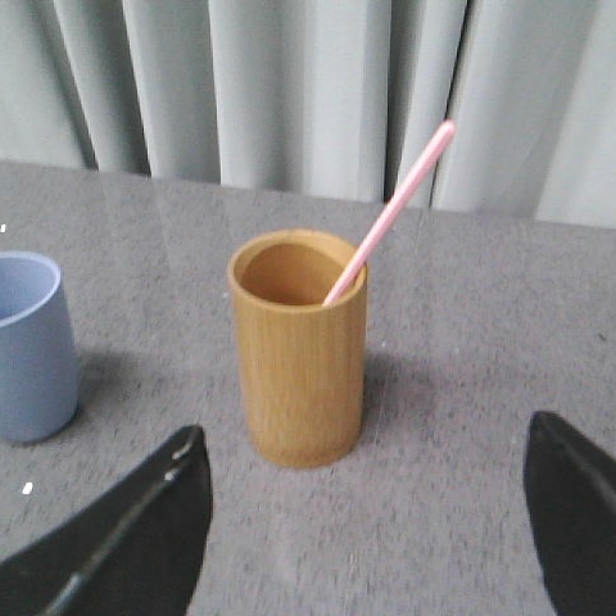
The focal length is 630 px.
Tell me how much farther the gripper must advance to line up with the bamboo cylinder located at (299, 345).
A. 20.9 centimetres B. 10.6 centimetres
A

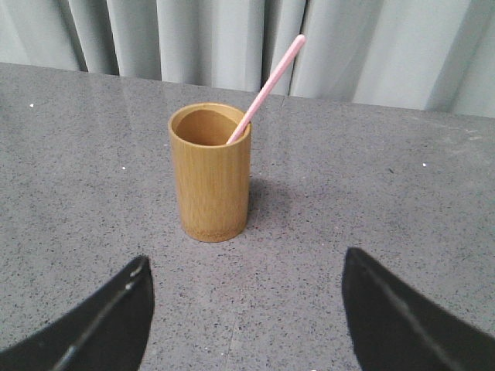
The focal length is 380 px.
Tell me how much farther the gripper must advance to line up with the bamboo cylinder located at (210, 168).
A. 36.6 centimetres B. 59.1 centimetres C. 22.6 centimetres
C

